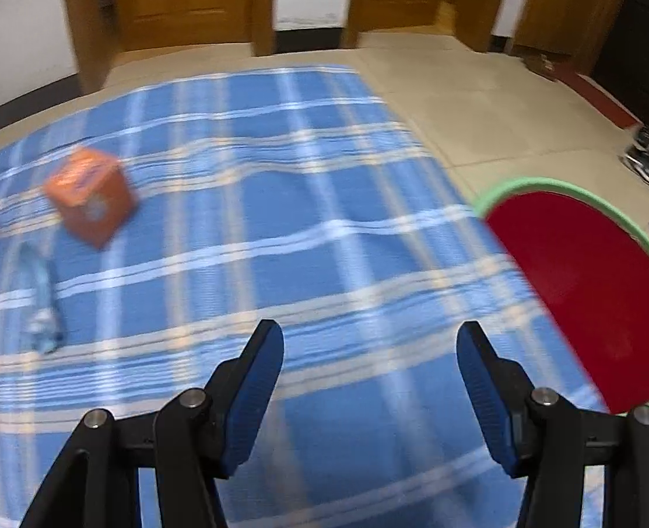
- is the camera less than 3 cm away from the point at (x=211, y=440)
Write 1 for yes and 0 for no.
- 0
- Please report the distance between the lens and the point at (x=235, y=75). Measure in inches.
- I'd estimate 12.7 in.
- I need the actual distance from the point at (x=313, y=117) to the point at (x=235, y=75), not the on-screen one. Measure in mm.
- Close to 107 mm.
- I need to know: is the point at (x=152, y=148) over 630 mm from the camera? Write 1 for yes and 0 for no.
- 0
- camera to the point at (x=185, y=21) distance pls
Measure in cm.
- I'd estimate 147.8 cm.
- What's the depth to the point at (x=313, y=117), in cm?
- Approximately 29.4 cm.
